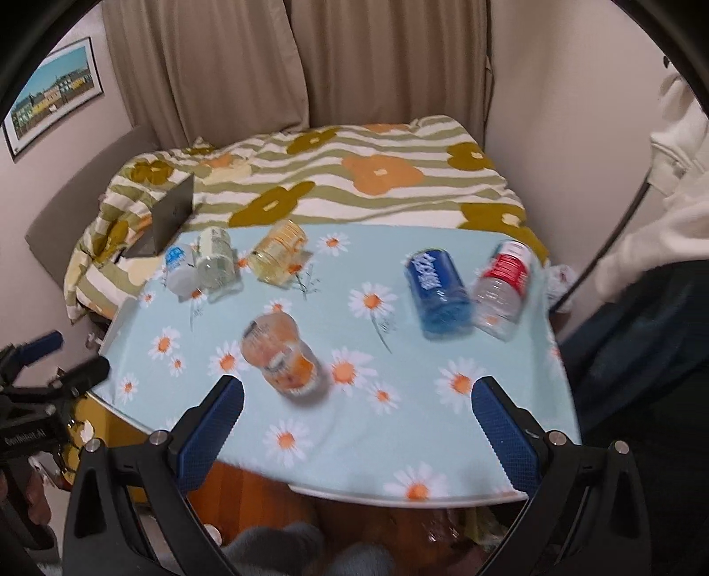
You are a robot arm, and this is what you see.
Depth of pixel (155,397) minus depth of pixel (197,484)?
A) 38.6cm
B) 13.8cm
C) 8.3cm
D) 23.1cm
D
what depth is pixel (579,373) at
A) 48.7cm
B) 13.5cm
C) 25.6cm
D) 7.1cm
C
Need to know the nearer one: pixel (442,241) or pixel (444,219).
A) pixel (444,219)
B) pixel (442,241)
B
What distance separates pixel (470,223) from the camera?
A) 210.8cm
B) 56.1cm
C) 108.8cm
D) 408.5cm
B
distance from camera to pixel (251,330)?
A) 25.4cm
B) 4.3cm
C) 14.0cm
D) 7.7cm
A
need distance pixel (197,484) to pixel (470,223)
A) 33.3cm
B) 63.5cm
B
